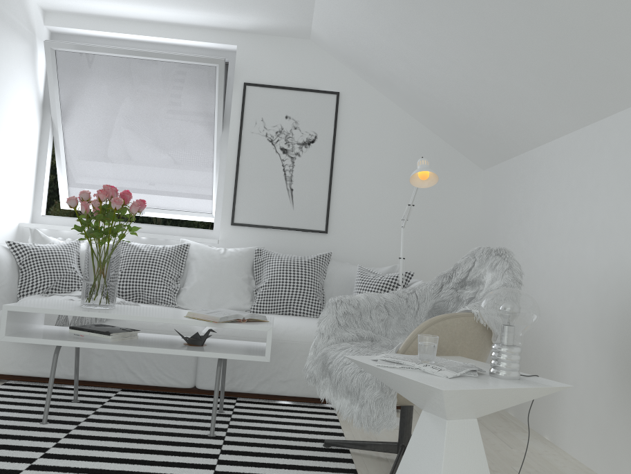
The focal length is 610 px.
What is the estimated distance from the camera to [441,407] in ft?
5.89

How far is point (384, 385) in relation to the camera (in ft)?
7.39

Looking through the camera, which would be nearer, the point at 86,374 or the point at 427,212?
the point at 86,374

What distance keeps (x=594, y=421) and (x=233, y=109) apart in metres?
3.16

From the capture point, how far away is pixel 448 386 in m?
1.68

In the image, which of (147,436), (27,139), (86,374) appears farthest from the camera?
(27,139)

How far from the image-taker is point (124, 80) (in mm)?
4551

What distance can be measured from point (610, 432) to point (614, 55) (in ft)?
5.18

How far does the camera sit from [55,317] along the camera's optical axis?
3.39 m

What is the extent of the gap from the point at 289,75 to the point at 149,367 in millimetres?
2393

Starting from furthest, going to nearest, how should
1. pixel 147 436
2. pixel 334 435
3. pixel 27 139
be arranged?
pixel 27 139 > pixel 334 435 > pixel 147 436

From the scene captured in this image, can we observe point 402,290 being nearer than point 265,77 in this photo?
Yes

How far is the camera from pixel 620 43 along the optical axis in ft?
7.82

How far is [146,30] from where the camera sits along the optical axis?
180 inches

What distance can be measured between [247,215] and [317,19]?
57.9 inches

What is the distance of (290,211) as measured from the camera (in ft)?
15.0

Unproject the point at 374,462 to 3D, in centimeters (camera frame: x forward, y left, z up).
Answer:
(260, -25, -96)

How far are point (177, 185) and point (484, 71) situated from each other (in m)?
2.66

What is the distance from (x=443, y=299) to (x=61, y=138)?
333cm

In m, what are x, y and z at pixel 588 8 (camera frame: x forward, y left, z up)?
(2.33, -1.04, 0.87)

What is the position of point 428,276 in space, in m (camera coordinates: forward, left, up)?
(4.62, -0.85, -0.30)

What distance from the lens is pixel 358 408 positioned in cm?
236
